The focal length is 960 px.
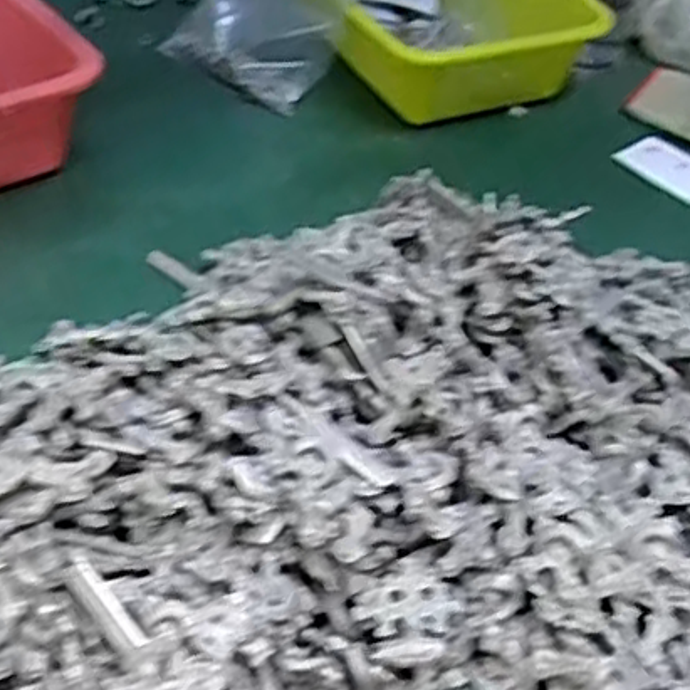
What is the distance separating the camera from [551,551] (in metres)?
0.400

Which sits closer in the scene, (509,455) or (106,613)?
(106,613)

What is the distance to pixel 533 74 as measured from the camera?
0.774 m

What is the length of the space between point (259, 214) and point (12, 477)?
13.14 inches

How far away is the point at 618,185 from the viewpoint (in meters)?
0.741

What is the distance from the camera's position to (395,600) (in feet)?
1.262

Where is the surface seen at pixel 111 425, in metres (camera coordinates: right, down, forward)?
(-0.096, 0.033, 0.394)

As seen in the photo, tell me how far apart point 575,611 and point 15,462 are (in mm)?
234

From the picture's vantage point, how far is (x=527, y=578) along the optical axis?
0.401m

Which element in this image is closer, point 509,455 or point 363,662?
point 363,662

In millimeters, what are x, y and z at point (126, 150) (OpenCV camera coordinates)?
(-158, -140, 701)

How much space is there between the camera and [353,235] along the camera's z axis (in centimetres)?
47.7

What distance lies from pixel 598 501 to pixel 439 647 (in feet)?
0.354

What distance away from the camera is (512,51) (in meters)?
0.770

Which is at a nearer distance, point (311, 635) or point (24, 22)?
point (311, 635)

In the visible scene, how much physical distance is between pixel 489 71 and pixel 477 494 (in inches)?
18.36

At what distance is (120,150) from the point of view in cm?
69.9

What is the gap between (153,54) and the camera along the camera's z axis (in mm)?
805

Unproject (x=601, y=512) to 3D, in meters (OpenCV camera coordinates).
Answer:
(0.114, 0.075, 0.424)

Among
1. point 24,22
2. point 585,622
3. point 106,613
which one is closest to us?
point 106,613

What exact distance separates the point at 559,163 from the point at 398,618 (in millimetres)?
478

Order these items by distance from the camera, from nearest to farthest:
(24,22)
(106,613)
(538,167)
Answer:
(106,613), (24,22), (538,167)

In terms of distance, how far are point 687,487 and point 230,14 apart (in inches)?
21.09
